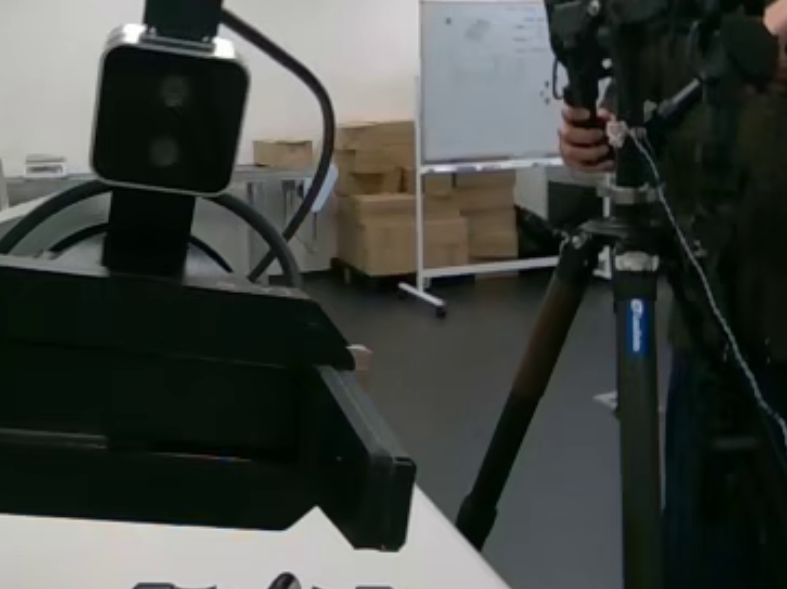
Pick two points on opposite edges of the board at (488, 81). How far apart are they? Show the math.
Real span ≈ 90.1 cm
Edge pixels: (488, 1), (488, 156)
Apparent span = 156 - 1 = 155 px
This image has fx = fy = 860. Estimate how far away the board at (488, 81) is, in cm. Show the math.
Distance = focal length × real span / apparent span = 860 × 90.1 / 155 = 499.9 cm
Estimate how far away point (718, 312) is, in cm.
85.3
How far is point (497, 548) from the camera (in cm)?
230.1
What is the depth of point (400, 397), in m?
3.473
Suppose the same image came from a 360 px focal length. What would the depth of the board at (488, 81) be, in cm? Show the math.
Distance = focal length × real span / apparent span = 360 × 90.1 / 155 = 209.3 cm
